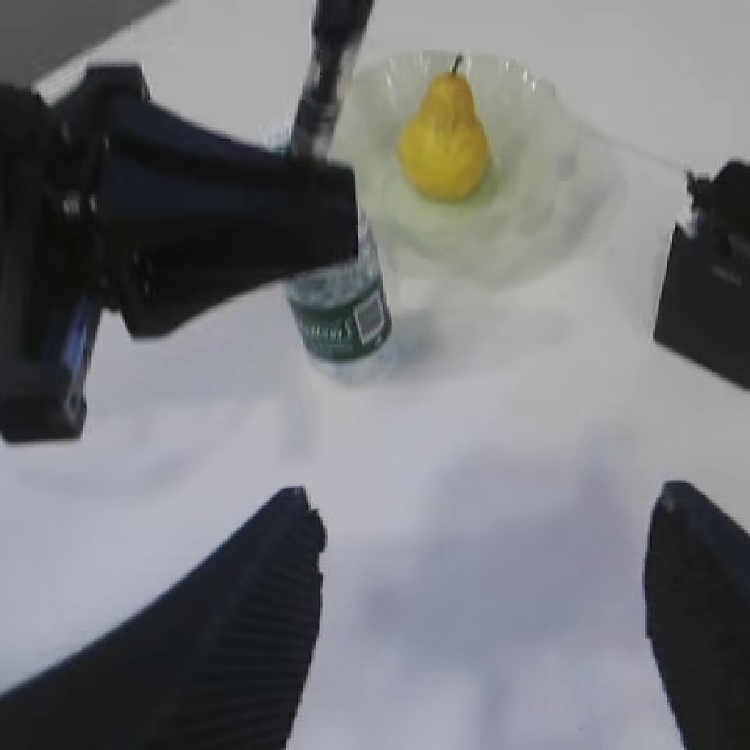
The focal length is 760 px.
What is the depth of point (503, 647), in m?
0.409
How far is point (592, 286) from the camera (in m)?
0.561
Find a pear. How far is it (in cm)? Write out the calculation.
Pixel: (446, 138)
Opposite edges: (426, 94), (460, 201)
Size in pixels = sqrt((460 - 426)^2 + (201 - 94)^2) = 112 px
Physical size: about 8.4 cm
Depth = focal length * physical size / size in pixels = 760 * 8.4 / 112 = 57.0 cm
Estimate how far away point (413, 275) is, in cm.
58.2
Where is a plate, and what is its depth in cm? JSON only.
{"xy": [552, 188], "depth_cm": 62.4}
